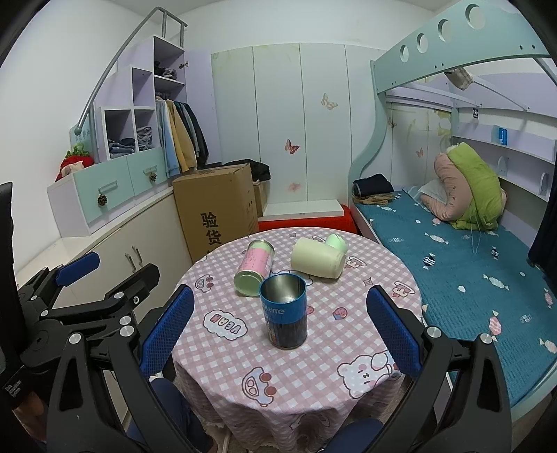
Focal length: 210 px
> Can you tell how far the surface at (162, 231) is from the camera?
1.11m.
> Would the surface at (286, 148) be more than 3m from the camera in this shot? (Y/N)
N.
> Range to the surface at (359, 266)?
0.48m.
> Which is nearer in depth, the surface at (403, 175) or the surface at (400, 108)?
The surface at (400, 108).
